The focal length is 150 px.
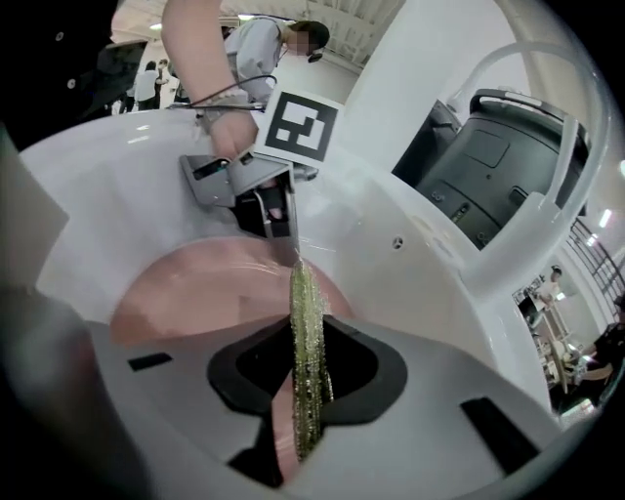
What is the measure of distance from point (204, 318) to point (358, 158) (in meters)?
0.513

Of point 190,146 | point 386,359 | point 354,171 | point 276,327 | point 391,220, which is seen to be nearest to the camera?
point 386,359

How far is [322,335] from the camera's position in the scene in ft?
0.275

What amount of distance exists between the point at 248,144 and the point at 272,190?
0.060 m

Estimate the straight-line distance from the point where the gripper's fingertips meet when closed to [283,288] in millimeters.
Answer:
88

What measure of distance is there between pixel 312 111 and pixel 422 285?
0.197 metres

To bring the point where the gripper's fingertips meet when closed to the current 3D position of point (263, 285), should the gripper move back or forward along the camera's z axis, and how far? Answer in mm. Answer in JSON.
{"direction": "forward", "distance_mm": 72}

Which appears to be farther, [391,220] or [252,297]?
[391,220]

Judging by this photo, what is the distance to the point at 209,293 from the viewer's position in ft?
0.454

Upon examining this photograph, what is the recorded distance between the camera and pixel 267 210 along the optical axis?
14.9cm

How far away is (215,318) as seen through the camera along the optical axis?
0.128 metres

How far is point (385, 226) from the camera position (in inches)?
8.56

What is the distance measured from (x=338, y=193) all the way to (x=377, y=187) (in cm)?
8.2

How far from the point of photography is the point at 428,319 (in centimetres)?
10.9

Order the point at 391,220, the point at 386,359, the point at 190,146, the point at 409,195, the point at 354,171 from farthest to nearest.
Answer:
the point at 354,171, the point at 409,195, the point at 391,220, the point at 190,146, the point at 386,359

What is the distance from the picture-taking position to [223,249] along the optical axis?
15.7 cm

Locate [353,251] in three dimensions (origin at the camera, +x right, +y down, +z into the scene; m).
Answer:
(0.075, 0.013, 0.257)

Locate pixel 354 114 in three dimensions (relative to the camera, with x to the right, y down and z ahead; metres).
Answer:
(0.135, -0.401, 0.358)

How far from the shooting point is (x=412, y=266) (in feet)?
0.499

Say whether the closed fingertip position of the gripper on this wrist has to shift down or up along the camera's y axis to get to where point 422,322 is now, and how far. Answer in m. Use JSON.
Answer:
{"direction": "down", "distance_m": 0.023}

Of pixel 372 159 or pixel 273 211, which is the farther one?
pixel 372 159

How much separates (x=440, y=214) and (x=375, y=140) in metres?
0.345

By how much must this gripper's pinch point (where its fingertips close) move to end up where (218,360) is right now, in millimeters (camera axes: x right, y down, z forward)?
(-33, -2, -59)

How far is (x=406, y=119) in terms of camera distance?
34.3 centimetres

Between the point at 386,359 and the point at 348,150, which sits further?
the point at 348,150

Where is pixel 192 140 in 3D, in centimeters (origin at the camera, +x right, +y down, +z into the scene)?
(-13.4, -11.8, 11.8)

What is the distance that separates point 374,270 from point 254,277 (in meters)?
0.165
